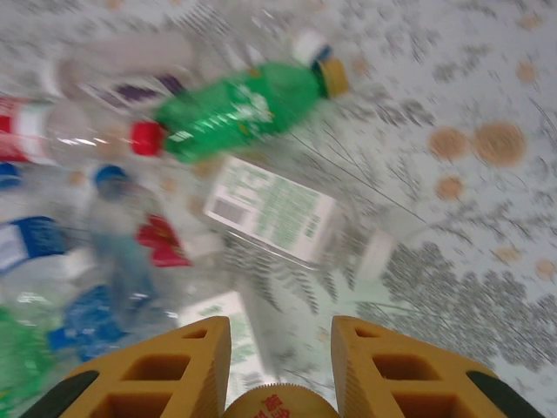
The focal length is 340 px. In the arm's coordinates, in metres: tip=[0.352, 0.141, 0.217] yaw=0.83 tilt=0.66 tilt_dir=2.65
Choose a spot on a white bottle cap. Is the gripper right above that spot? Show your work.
White bottle cap: pixel (381, 244)
Spot straight below the gripper: (326, 291)
Gap right in the picture ~ 0.043 m
Gap up in the picture ~ 0.036 m
Picture right, in the arm's axes = (cos(yaw), sin(yaw)) = (cos(0.83), sin(0.83)) = (0.675, 0.738)
Picture up, in the arm's axes = (-sin(yaw), cos(yaw)) = (-0.738, 0.675)
Move = gap right * picture right + gap up * picture up = 0.043 * (0.675, 0.738) + 0.036 * (-0.738, 0.675) = (0.002, 0.056) m
Target = tip + move = (0.352, 0.141) + (0.002, 0.056) = (0.354, 0.197) m
Distance to move = sqrt(0.002**2 + 0.056**2) = 0.056 m
Lined up (within 0.02 m)? 0.056 >= 0.02, so no
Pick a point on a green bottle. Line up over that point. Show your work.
Green bottle: pixel (265, 99)
Spot straight below the gripper: (326, 291)
Gap right in the picture ~ -0.039 m
Gap up in the picture ~ 0.146 m
Picture right, in the arm's axes = (cos(yaw), sin(yaw)) = (cos(0.83), sin(0.83)) = (0.675, 0.738)
Picture up, in the arm's axes = (-sin(yaw), cos(yaw)) = (-0.738, 0.675)
Move = gap right * picture right + gap up * picture up = -0.039 * (0.675, 0.738) + 0.146 * (-0.738, 0.675) = (-0.134, 0.070) m
Target = tip + move = (0.352, 0.141) + (-0.134, 0.070) = (0.218, 0.211) m
Distance to move = sqrt((-0.134)**2 + 0.070**2) = 0.151 m
Lined up already (within 0.02 m)? 0.151 >= 0.02, so no
